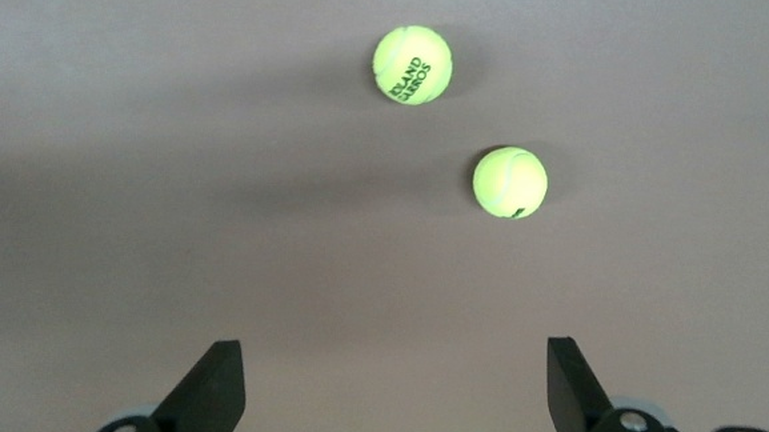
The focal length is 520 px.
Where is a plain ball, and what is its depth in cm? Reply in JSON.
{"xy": [509, 180], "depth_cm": 46.2}
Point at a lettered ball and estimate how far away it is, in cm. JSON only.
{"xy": [412, 64], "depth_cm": 42.8}
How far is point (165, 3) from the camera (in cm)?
47.0
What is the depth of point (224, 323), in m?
0.565
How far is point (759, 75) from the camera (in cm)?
49.0
